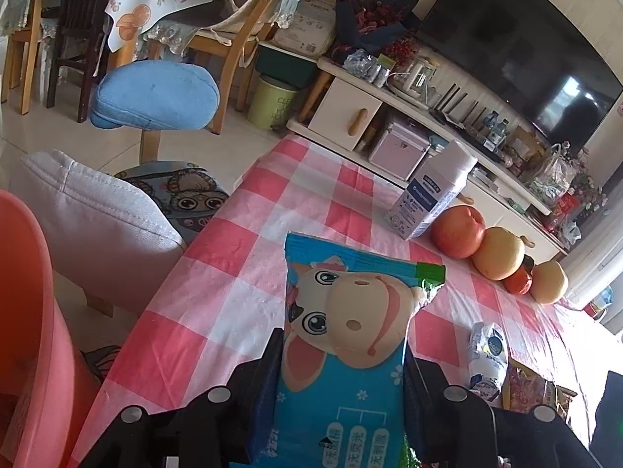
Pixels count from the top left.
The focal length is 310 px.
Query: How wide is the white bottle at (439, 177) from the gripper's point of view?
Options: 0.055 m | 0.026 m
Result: 0.055 m
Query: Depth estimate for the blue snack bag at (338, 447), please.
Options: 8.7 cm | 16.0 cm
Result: 8.7 cm
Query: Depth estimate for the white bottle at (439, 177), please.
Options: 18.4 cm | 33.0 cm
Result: 33.0 cm
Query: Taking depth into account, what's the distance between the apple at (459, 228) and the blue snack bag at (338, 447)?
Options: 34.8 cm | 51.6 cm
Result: 34.8 cm
